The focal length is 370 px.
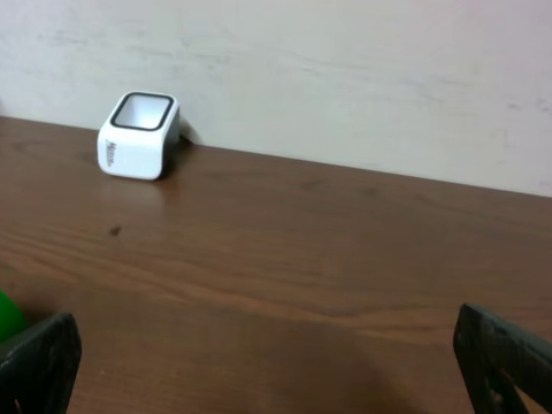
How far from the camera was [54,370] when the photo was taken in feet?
0.268

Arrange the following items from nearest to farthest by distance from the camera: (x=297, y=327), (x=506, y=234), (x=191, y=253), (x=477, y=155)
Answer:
(x=297, y=327) < (x=191, y=253) < (x=506, y=234) < (x=477, y=155)

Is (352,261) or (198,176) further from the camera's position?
(198,176)

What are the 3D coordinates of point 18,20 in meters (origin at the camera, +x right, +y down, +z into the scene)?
(-0.398, -0.290, 0.555)

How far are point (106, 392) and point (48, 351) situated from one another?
19.7 cm

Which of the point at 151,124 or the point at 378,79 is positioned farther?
the point at 378,79

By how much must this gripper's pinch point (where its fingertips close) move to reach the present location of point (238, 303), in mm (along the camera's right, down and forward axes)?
(-29, 50, 231)

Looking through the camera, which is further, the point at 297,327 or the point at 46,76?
the point at 46,76

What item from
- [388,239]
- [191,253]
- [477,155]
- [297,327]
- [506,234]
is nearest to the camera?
[297,327]

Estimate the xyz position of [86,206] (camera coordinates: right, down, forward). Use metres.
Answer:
(-0.222, -0.001, 0.427)

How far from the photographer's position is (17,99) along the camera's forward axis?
24.44 inches

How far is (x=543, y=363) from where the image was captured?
6.9 cm

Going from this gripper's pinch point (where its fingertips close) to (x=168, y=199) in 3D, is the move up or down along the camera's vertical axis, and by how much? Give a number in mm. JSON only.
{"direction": "up", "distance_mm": 44}

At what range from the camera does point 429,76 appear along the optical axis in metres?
0.530

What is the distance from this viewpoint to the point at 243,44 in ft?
1.760

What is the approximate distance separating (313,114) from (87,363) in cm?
44.9

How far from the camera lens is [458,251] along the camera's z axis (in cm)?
43.8

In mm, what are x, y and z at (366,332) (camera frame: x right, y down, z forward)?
(75, 105, 315)

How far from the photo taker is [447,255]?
0.428 meters

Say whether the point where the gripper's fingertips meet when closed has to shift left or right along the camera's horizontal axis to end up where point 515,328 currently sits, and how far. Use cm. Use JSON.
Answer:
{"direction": "right", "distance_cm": 5.5}

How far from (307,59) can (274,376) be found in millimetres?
432

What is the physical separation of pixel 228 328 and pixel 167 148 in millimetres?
288

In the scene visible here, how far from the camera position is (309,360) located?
0.933ft

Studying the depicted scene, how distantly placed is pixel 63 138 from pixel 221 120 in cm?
25.6

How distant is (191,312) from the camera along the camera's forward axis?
310mm

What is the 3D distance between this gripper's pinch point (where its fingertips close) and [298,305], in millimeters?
245

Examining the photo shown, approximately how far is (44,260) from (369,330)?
30.3 cm
